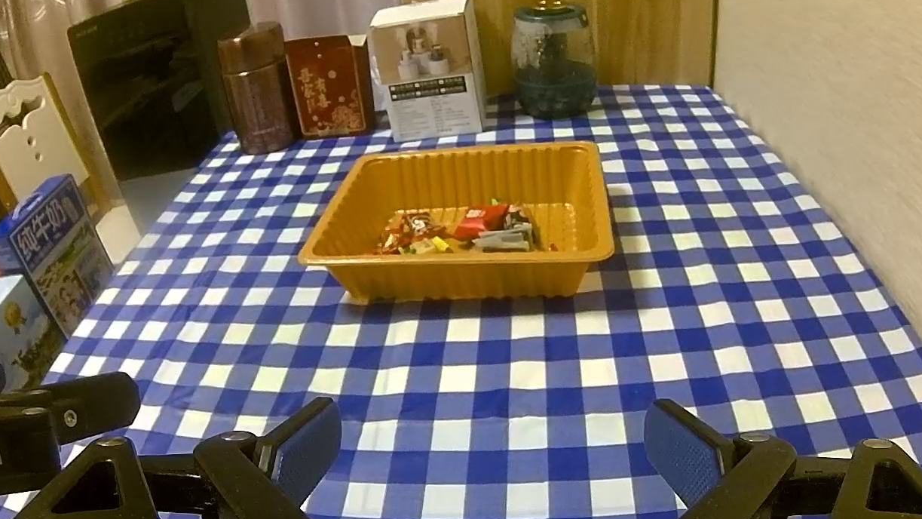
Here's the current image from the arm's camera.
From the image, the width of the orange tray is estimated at 27 cm.
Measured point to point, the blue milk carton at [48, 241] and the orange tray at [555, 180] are 95 cm apart.
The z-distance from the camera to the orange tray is 61 cm.
